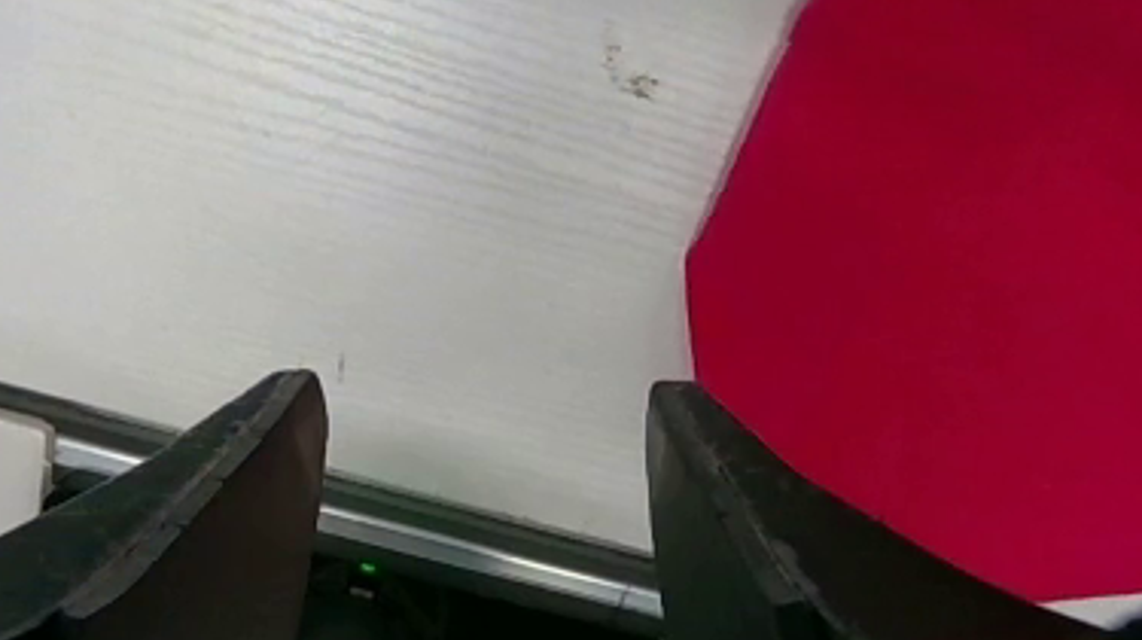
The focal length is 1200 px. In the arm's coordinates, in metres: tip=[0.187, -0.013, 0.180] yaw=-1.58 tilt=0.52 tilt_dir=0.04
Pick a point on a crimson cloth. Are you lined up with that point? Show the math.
Crimson cloth: at (1137, 96)
Going straight down, the gripper lands at: (526, 91)
Offset right in the picture ≈ 0.153 m
Offset up in the picture ≈ 0.003 m
Picture right, in the arm's axes = (cos(yaw), sin(yaw)) = (cos(-1.58), sin(-1.58)) = (-0.009, -1.000)
Picture up, in the arm's axes = (-sin(yaw), cos(yaw)) = (1.000, -0.009)
Move = offset right * picture right + offset up * picture up = 0.153 * (-0.009, -1.000) + 0.003 * (1.000, -0.009) = (0.002, -0.153) m
Target = tip + move = (0.187, -0.013) + (0.002, -0.153) = (0.189, -0.166) m
Length of the move = sqrt(0.002^2 + (-0.153)^2) = 0.153 m
Lined up (within 0.02 m)? 0.153 >= 0.02, so no
